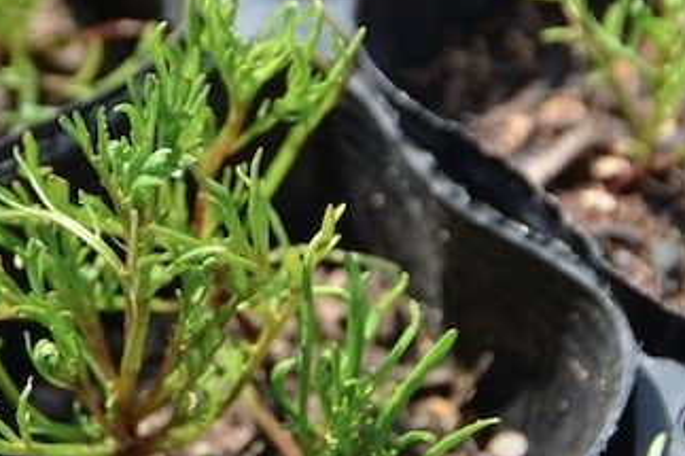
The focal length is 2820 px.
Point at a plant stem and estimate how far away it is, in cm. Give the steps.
Location: (132, 334)
Edge pixels: (128, 437), (134, 211)
Size in pixels = √((134 − 128)² + (437 − 211)²) = 226 px
True size ≈ 2.4 cm
Distance = focal length × true size / size in pixels = 2820 × 2.4 / 226 = 29.9 cm
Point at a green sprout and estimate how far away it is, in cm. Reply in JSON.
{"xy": [134, 244], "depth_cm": 27.4}
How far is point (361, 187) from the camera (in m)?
0.329
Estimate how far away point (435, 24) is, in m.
0.358
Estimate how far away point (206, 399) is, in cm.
30.8
